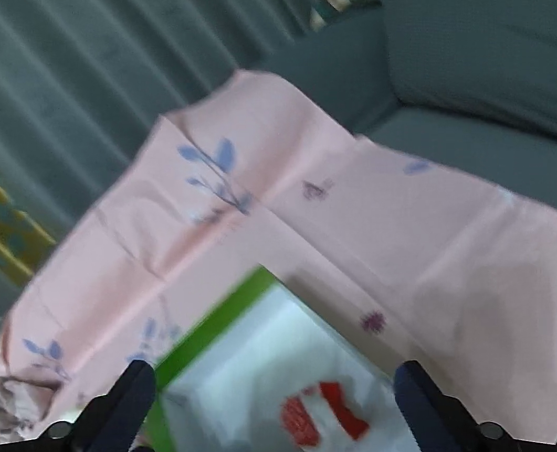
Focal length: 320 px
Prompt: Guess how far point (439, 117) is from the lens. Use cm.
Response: 54.3 centimetres

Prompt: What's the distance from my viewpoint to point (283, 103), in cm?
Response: 60.7 centimetres

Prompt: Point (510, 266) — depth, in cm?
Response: 26.3 centimetres

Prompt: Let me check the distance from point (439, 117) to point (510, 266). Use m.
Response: 0.381 metres

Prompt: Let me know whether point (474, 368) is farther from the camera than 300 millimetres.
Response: no

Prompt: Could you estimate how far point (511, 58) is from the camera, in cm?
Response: 33.9 centimetres

